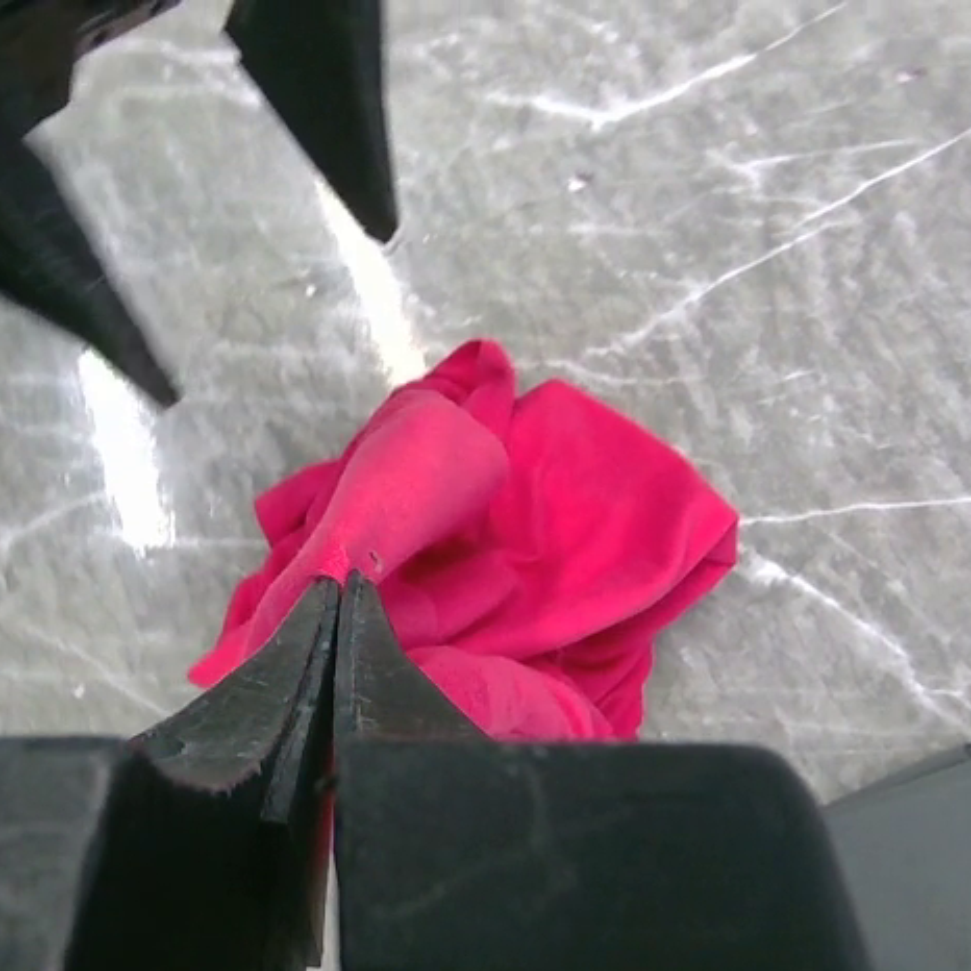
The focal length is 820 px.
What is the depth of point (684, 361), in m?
0.44
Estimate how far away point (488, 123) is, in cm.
45.9
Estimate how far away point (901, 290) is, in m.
0.44
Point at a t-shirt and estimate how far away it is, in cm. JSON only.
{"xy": [524, 542], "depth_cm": 36.8}
